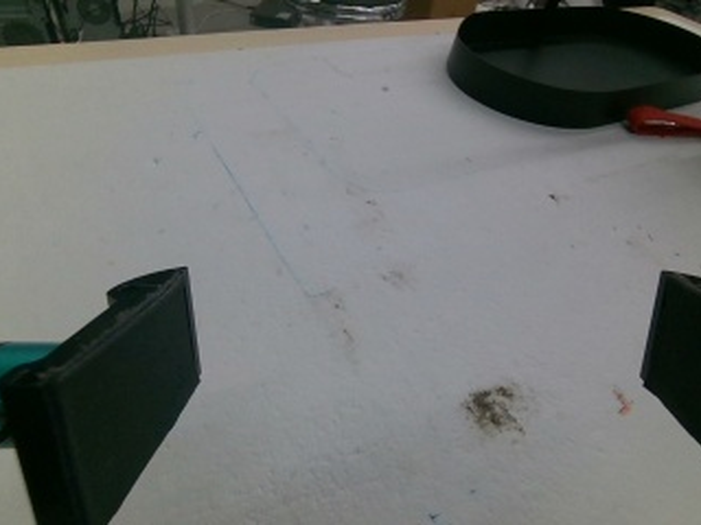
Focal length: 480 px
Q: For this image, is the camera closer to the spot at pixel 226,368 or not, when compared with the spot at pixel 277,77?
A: yes
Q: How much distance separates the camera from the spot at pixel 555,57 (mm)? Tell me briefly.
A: Somewhere near 469 millimeters.
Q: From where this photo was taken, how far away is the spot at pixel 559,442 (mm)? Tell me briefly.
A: Depth: 174 millimeters.
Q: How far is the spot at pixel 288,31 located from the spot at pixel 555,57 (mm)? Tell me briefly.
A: 266 millimeters or so.
